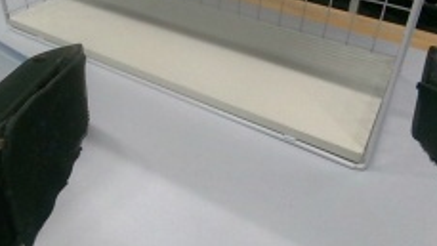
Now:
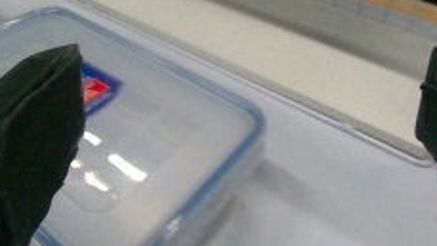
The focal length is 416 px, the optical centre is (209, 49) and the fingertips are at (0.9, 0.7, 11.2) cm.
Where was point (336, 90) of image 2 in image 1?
[279, 104]
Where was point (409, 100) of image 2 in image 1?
[349, 110]
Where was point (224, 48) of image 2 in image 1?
[171, 71]
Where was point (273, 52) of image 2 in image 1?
[218, 72]
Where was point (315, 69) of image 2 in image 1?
[258, 86]
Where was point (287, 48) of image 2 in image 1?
[231, 67]
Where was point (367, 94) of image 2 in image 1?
[308, 106]
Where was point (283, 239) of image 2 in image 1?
out of view
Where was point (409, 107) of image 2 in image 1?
[348, 117]
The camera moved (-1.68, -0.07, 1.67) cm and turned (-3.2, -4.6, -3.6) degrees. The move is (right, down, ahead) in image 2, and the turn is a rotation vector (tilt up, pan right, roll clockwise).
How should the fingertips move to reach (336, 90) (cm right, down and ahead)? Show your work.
Match in image 1: (279, 104)
Lens distortion: small
Without the rotation = (279, 104) rotated by (3.2, 4.6, 3.6) degrees = (310, 87)
Parallax in x = 310 - 336 = -26 px
Pixels from centre = 310 - 209 = 101 px
Depth = (focal length · move right - pixels from centre · move ahead) / parallax = (416 · (-1.68) - 101 · 1.67) / (-26) = (-698.88 - 168.67) / (-26) = -867.55 / (-26) = 33.4 cm
Right of the camera = (x - centre x) · depth / focal length = (336 - 209) · 33.4 / 416 = 10.2 cm
Down from the camera = (y - centre y) · depth / focal length = (90 - 49) · 33.4 / 416 = 3.3 cm
From the fingertips = (right, down, depth) - fingertips = (10.2, 3.3, 33.4) - (0.9, 0.7, 11.2) = (9.3, 2.6, 22.2) cm
Is that point where the fingertips would close? no
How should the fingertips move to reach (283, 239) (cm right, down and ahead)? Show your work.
Match in image 1: out of view, so can't triangulate
Depth ≈ 23.4 cm
Right of the camera = (x - centre x) · depth / focal length = (283 - 209) · 23.4 / 416 = 4.2 cm
Down from the camera = (y - centre y) · depth / focal length = (239 - 49) · 23.4 / 416 = 10.7 cm
From the fingertips = (right, down, depth) - fingertips = (4.2, 10.7, 23.4) - (0.9, 0.7, 11.2) = (3.3, 10.0, 12.2) cm
Is that point where the fingertips would close? no
